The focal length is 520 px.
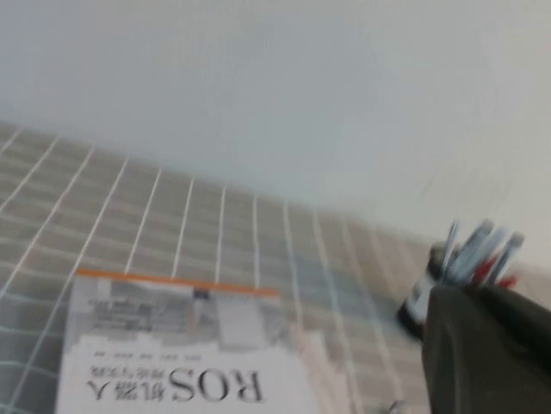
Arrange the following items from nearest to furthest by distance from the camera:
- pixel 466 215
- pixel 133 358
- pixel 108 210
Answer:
pixel 133 358 → pixel 108 210 → pixel 466 215

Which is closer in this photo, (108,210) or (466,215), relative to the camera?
(108,210)

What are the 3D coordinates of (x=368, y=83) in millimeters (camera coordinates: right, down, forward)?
(132, -175, 701)

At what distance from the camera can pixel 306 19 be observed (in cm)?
65.0

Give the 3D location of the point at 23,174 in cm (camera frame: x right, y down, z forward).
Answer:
(-29.2, -4.6, 62.3)

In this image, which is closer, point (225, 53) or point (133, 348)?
point (133, 348)

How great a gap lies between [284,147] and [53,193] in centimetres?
31.5

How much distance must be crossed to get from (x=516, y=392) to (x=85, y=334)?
36.5cm

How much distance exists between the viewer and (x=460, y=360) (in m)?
0.081

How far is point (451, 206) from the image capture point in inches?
32.21

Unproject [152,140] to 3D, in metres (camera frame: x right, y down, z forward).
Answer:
(-0.165, -0.103, 0.734)

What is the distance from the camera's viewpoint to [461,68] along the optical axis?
0.695m

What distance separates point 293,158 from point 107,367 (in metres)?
0.462

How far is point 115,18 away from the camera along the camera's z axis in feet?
2.113

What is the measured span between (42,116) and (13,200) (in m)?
0.181

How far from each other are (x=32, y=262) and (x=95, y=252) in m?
0.061

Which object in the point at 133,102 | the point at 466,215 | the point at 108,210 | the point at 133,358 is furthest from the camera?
the point at 466,215

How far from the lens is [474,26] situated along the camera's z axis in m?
0.665

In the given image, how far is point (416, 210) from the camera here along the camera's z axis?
0.821 metres

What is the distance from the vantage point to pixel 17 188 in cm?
59.6

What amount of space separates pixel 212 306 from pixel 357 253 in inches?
11.93

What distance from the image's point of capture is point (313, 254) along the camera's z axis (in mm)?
668

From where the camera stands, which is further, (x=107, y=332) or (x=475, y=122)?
(x=475, y=122)
